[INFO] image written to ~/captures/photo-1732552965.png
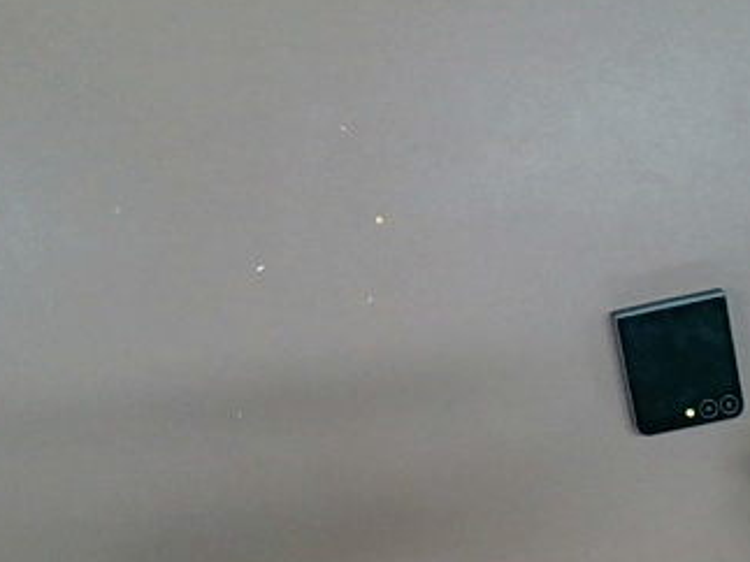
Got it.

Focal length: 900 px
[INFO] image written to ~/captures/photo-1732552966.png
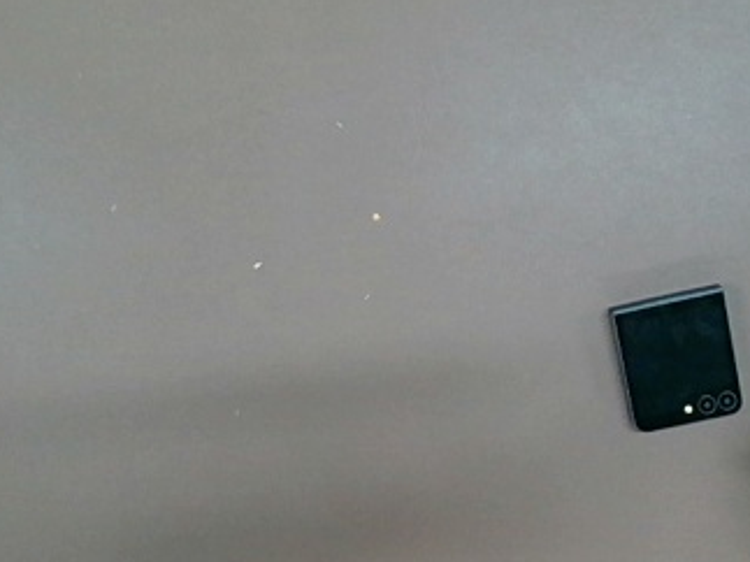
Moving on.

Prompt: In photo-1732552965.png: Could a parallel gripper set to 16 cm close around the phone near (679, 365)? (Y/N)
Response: Y

